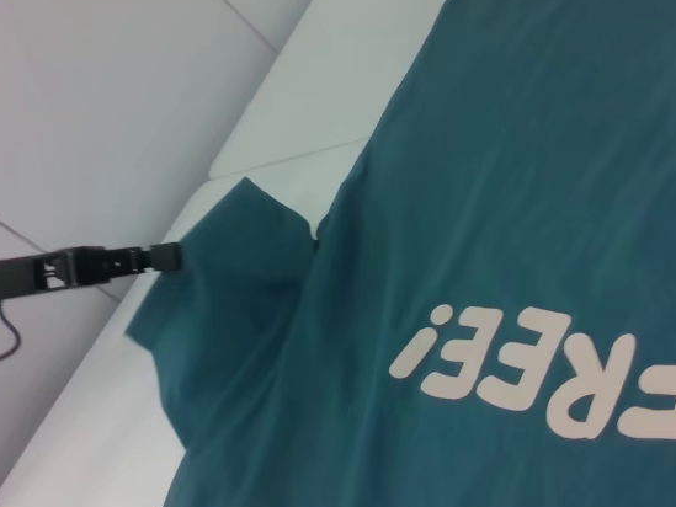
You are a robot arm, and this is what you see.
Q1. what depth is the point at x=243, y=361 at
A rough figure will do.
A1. 523 mm

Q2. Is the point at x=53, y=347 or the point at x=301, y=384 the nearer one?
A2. the point at x=301, y=384

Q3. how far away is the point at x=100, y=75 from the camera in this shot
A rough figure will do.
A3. 888 mm

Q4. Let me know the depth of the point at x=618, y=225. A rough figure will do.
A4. 368 mm

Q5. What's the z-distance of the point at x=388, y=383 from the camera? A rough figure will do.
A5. 417 mm

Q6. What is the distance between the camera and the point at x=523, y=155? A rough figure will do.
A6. 457 mm

